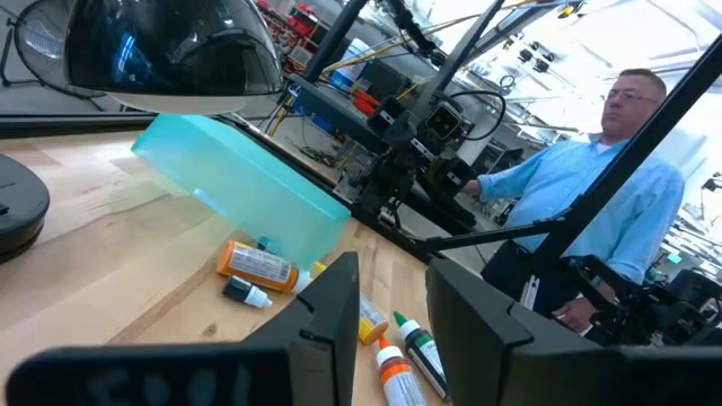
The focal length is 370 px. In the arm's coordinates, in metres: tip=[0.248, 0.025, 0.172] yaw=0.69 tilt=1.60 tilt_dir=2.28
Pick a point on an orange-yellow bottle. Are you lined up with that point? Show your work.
Orange-yellow bottle: pixel (246, 263)
Going straight down, the gripper lands: below the picture
Offset right in the picture ≈ -0.044 m
Offset up in the picture ≈ 0.195 m
Picture right, in the arm's axes = (cos(yaw), sin(yaw)) = (cos(0.69), sin(0.69)) = (0.771, 0.637)
Picture up, in the arm's axes = (-sin(yaw), cos(yaw)) = (-0.637, 0.771)
Move = offset right × picture right + offset up × picture up = -0.044 × (0.771, 0.637) + 0.195 × (-0.637, 0.771) = (-0.158, 0.122) m
Goal = tip + move = (0.248, 0.025) + (-0.158, 0.122) = (0.090, 0.147) m
Distance to move = √((-0.158)² + 0.122²) = 0.200 m
Lined up (within 0.02 m)? 0.200 ≥ 0.02, so no
